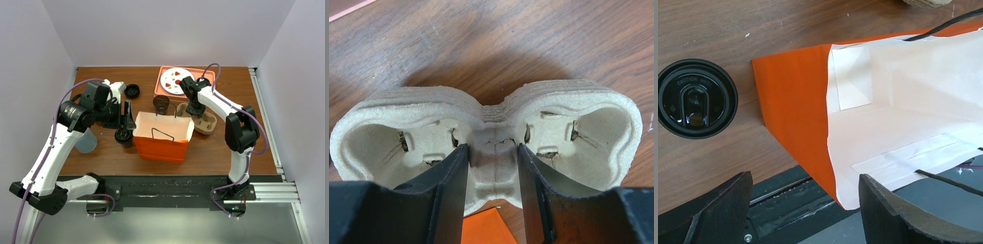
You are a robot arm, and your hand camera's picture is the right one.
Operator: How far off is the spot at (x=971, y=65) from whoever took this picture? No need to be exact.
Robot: 27 cm.
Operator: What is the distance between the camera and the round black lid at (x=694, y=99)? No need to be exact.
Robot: 27 cm.
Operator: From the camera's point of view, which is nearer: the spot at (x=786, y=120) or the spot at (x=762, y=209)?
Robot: The spot at (x=786, y=120).
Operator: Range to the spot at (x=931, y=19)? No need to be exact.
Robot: 50 cm.
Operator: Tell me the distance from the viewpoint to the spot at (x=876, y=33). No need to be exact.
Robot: 46 cm.
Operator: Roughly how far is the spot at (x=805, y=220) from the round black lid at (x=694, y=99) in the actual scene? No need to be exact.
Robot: 31 cm.
